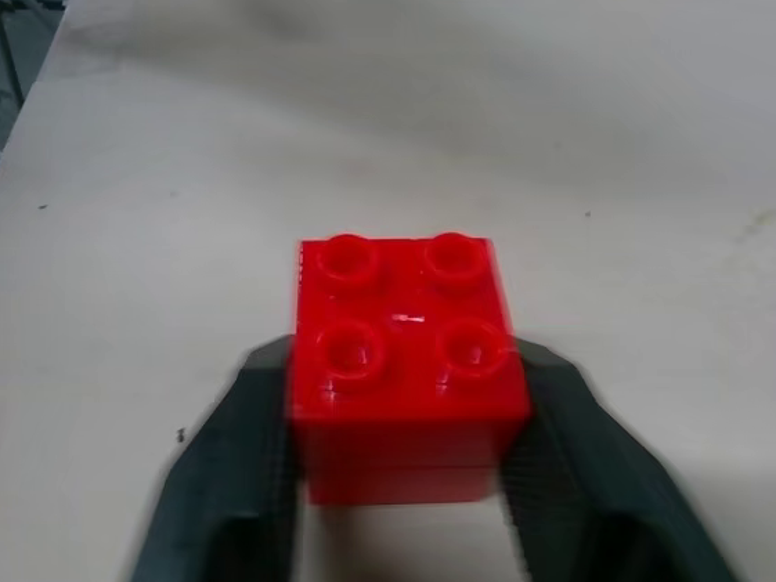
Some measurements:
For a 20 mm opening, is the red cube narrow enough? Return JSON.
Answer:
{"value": false}
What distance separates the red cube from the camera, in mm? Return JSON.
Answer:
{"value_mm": 70}
